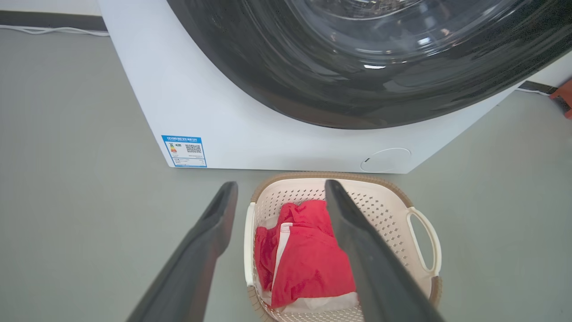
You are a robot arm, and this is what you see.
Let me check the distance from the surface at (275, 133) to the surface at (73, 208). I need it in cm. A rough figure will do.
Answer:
43 cm
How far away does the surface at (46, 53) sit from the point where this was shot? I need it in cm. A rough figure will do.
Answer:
64 cm
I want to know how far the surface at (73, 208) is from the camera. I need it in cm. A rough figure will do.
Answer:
41 cm
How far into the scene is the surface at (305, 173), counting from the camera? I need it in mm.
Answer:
375 mm
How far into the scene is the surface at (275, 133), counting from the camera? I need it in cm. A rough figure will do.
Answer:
39 cm
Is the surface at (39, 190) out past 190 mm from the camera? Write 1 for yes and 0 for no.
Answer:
1
